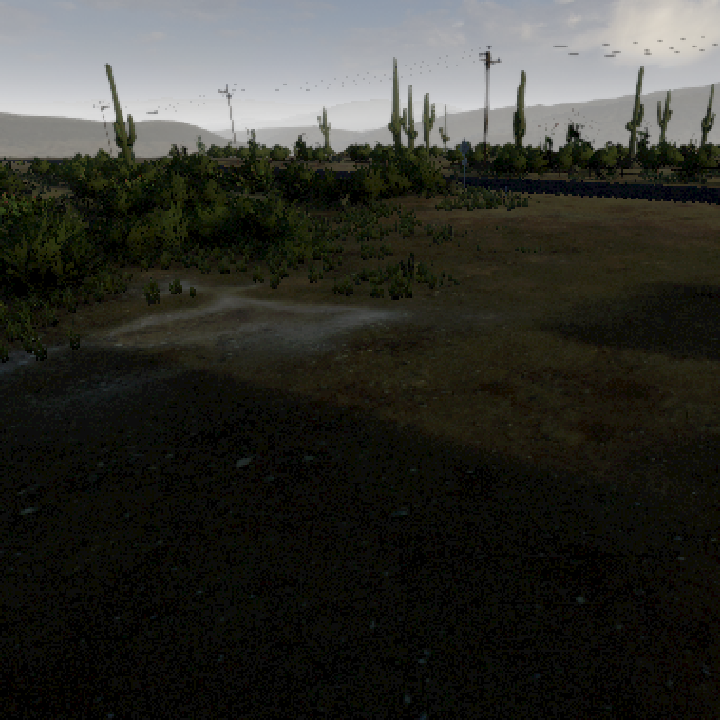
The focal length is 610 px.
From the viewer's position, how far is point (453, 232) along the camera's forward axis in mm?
21085

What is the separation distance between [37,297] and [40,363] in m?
4.75

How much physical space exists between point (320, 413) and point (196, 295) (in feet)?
28.4

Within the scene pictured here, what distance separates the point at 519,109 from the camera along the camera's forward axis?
6489 cm

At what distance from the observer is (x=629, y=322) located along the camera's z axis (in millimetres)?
10911

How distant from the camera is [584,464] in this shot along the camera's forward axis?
6158 mm

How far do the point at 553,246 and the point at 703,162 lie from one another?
30.4 meters

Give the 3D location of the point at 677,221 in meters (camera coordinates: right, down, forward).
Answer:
(11.92, -5.17, 22.32)

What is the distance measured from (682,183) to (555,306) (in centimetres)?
3088

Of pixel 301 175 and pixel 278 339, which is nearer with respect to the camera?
pixel 278 339

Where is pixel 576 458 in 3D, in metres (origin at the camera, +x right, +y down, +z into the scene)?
(2.37, 1.07, 6.30)

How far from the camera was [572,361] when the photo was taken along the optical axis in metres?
9.08

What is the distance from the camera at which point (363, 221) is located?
81.6ft

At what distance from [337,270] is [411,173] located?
16.0m

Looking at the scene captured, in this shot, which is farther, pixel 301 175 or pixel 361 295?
pixel 301 175

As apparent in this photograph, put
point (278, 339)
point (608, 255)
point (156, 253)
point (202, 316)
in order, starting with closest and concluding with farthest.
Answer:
point (278, 339)
point (202, 316)
point (608, 255)
point (156, 253)

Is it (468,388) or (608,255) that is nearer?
(468,388)

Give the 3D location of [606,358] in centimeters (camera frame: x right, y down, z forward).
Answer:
(386, -3, 915)

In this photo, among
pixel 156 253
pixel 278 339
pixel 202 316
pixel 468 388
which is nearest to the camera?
pixel 468 388

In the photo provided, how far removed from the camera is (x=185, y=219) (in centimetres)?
2265

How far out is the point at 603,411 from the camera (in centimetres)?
744

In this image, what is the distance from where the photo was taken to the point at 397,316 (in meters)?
12.4

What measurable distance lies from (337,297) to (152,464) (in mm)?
8201
